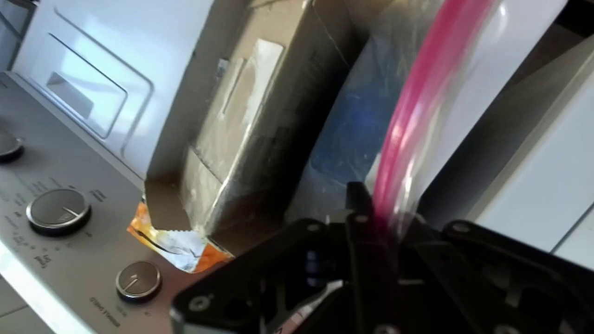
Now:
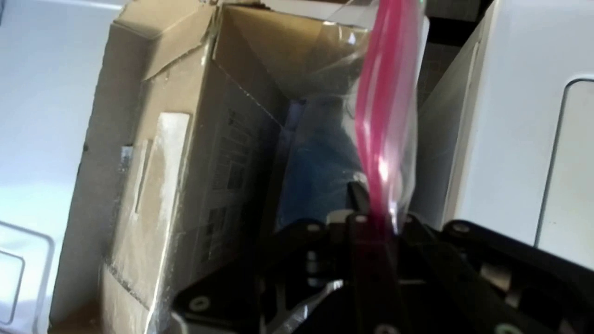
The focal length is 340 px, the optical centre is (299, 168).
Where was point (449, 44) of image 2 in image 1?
[574, 31]
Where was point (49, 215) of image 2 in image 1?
[156, 65]
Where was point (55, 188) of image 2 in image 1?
[167, 44]
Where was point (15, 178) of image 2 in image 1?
[137, 23]
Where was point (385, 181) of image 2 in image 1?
moved
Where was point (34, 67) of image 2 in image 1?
out of view
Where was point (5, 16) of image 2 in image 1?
out of view
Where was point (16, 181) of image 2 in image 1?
[137, 27]
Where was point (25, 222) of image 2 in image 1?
[136, 65]
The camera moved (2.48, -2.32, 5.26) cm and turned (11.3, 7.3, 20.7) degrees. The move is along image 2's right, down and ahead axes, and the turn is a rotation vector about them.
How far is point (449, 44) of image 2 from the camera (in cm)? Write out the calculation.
Match in image 1: (574, 31)
Lens distortion: small
Corrected for the turn = (574, 31) rotated by (-11.3, -7.3, -20.7) degrees = (449, 43)
Shift in y = 43 - 44 = -1 px, too small to triangulate
Depth: about 115.2 cm
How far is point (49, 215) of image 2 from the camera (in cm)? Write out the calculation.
Match in image 1: (156, 65)
Lens distortion: small
Corrected for the turn = (156, 65) rotated by (-11.3, -7.3, -20.7) degrees = (90, 196)
Shift in x = 90 - 49 = 41 px
Pixels from centre = 90 - 299 = -209 px
Depth = (focal length * move right - pixels from centre * move ahead) / shift = (340 * 2.48 - (-209) * 5.26) / 41 = (843.2 - (-1099.34)) / 41 = 1942.54 / 41 = 47.4 cm
